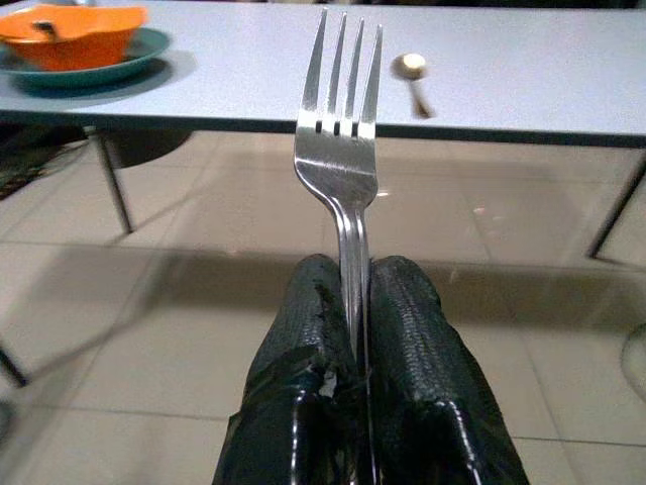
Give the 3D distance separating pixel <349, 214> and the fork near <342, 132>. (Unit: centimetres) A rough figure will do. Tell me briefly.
Somewhere around 3 cm.
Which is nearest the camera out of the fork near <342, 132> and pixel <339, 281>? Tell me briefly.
Pixel <339, 281>, by the look of it.
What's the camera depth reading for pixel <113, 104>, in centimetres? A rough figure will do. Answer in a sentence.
I'd say 44 cm.
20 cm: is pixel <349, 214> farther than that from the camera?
no
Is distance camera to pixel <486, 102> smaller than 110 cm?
yes
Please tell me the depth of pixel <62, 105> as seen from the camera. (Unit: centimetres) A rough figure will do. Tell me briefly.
Roughly 43 cm from the viewpoint.
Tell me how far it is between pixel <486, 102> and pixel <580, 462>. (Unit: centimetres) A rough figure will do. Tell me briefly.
Around 76 cm.
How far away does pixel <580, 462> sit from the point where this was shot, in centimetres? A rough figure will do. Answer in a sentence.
The camera is 81 cm from pixel <580, 462>.
